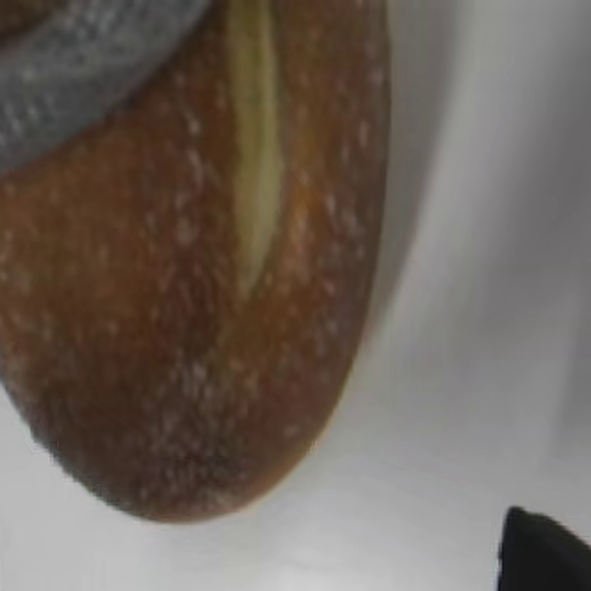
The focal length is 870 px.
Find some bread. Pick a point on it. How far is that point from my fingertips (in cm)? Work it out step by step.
Where the fingertips would meet: at (243, 578), depth: about 12.1 cm
Bread: at (166, 276), depth: about 11.6 cm
Forward = object depth - fingertip depth = 11.6 - 12.1 = -0.5 cm
Right of the fingertips: about -1.0 cm
Down from the fingertips: about -4.1 cm
Distance = sqrt(forward^2 + right^2 + down^2) = sqrt((-0.5)^2 + (-1.0)^2 + (-4.1)^2) = 4.2 cm
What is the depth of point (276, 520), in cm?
17.6
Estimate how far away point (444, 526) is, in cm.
16.7
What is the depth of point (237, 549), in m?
0.178
